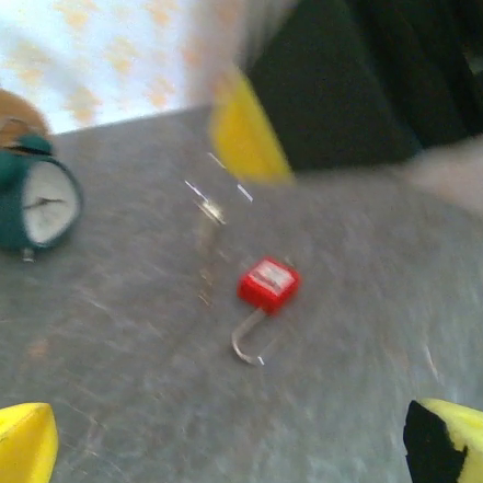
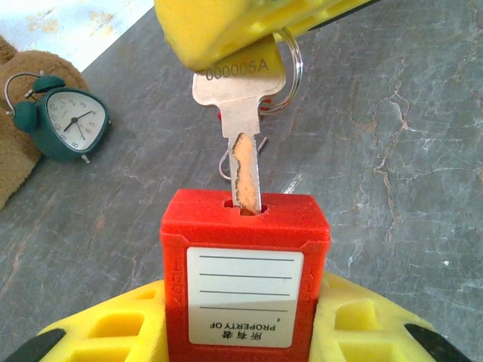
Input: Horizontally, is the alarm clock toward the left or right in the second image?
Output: Left
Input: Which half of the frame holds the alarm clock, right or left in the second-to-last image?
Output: Left
